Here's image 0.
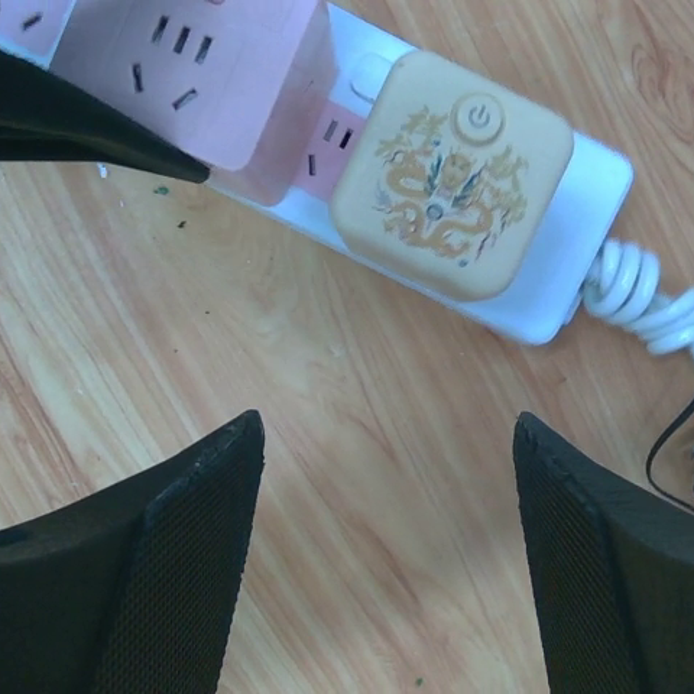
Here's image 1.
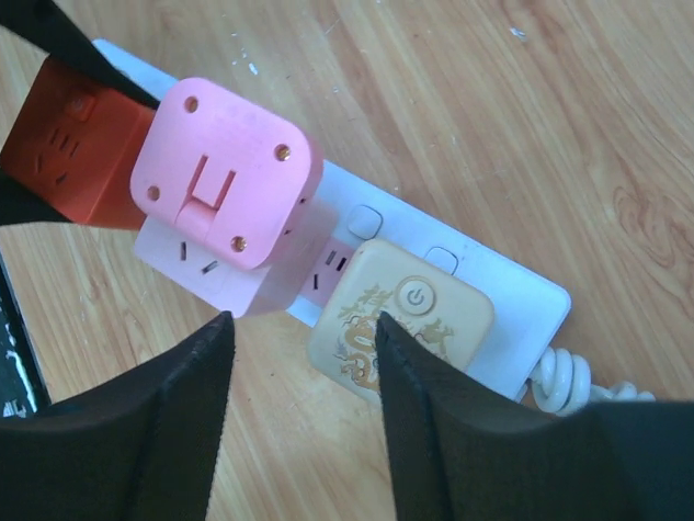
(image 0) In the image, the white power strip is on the right.
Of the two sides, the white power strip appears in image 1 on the right.
